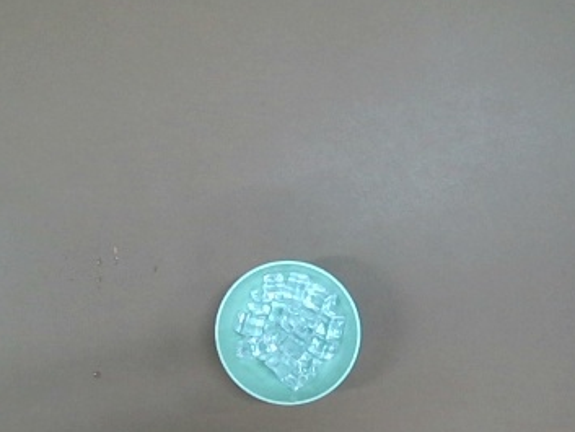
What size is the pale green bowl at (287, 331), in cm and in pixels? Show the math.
Physical size ≈ 13.6 cm
Edges: (215, 333), (360, 333)
Apparent size = 360 - 215 = 145 px
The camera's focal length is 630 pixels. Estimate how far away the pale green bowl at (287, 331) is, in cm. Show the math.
Depth = focal length * physical size / apparent size = 630 * 13.6 / 145 = 59.1 cm
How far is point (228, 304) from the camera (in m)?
0.59
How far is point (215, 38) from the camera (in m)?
0.60
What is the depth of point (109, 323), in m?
0.64
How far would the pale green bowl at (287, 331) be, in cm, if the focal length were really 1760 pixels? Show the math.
Depth = focal length * physical size / apparent size = 1760 * 13.6 / 145 = 165.1 cm
